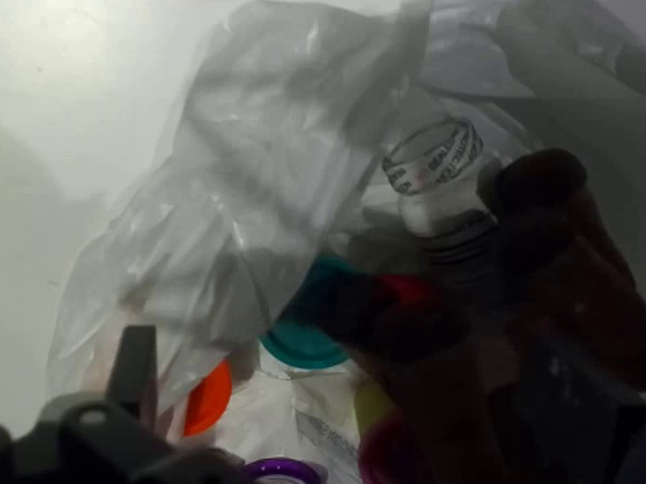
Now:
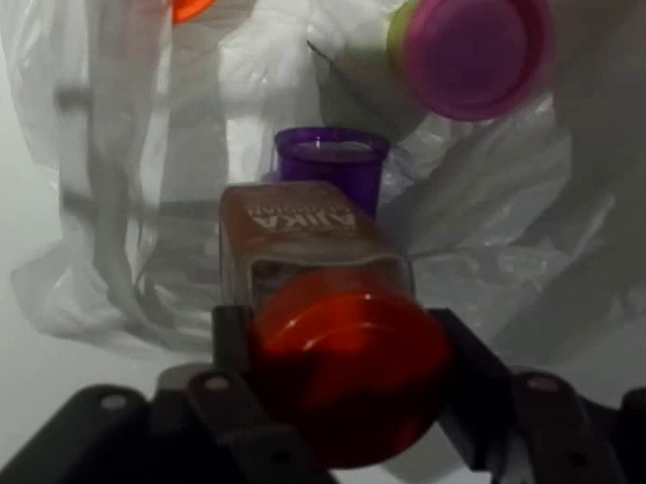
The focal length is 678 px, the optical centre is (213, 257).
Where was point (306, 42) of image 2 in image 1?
[289, 406]
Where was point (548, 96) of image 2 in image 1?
hidden
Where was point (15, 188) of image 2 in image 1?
out of view
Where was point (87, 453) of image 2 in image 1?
on the gripper
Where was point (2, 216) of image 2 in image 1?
out of view
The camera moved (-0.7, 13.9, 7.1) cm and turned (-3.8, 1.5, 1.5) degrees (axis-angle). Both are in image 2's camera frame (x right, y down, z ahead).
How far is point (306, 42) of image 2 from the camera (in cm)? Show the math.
In image 1: (289, 406)
Lens distortion: small
Corrected for the turn = (289, 406) rotated by (3.8, -1.5, -1.5) degrees = (273, 357)
Parallax in y = 357 - 42 = 315 px
Pixels from centre = 357 - 257 = 100 px
Depth = (focal length * move down - pixels from centre * move ahead) / parallax = (678 * 13.9 - 100 * 7.1) / 315 = (9424.2 - 710) / 315 = 8714.2 / 315 = 27.7 cm
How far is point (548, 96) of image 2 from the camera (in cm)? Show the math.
In image 1: hidden, so can't triangulate
Estimated depth: about 28.5 cm
